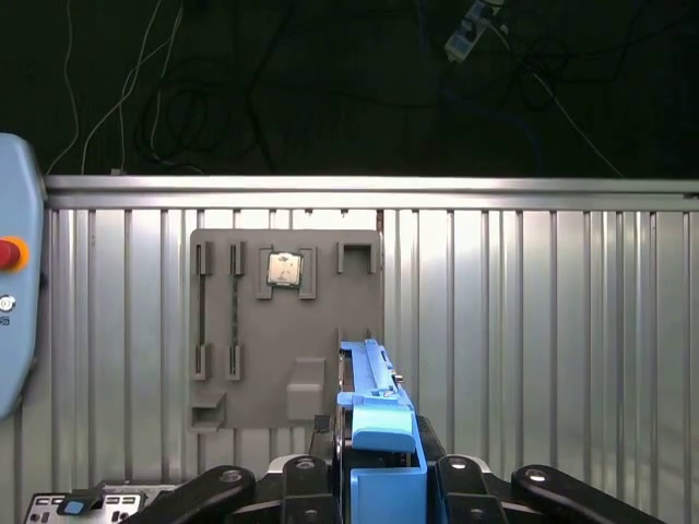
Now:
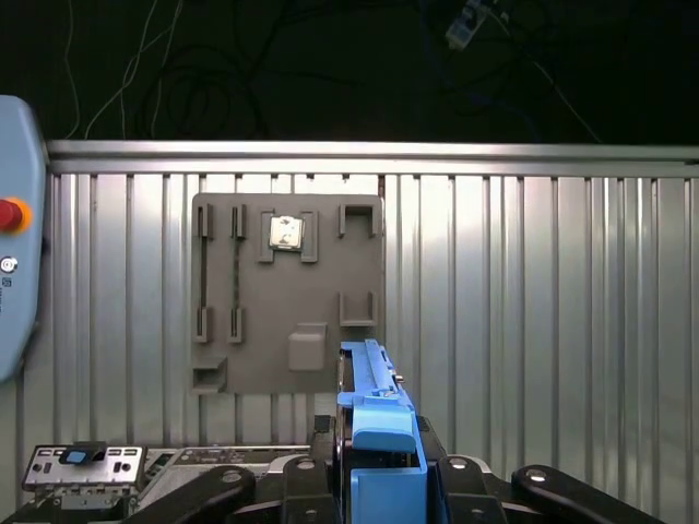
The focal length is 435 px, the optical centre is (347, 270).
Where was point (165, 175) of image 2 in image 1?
[163, 210]
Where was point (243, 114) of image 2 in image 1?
[241, 126]
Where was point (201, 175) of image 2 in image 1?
[199, 210]
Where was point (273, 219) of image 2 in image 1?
[271, 256]
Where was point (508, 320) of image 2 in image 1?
[507, 354]
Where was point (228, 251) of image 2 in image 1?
[227, 288]
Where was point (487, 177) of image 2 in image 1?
[486, 211]
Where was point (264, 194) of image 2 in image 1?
[263, 230]
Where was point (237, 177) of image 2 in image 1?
[235, 212]
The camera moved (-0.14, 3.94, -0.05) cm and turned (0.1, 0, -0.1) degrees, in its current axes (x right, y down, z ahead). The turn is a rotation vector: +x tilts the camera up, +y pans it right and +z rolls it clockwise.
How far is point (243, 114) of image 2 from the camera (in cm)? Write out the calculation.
Match in image 1: (241, 126)
Lens distortion: small
Without the rotation = (241, 126) rotated by (-0.1, 0, 0.1) degrees = (241, 127)
Disparity in y = 127 - 114 = 13 px
Pixels from centre = 127 - 270 = -143 px
Depth = (focal length × move down - pixels from centre × move ahead) / disparity = (435 × 3.94 - (-143) × (-0.05)) / 13 = (1713.9 - 7.15) / 13 = 1706.75 / 13 = 131.3 cm
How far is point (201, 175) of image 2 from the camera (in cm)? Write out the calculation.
Match in image 1: (199, 210)
Lens distortion: small
Without the rotation = (199, 210) rotated by (-0.1, 0, 0.1) degrees = (199, 211)
Disparity in y = 211 - 175 = 36 px
Pixels from centre = 211 - 270 = -59 px
Depth = (focal length × move down - pixels from centre × move ahead) / disparity = (435 × 3.94 - (-59) × (-0.05)) / 36 = (1713.9 - 2.95) / 36 = 1710.95 / 36 = 47.5 cm
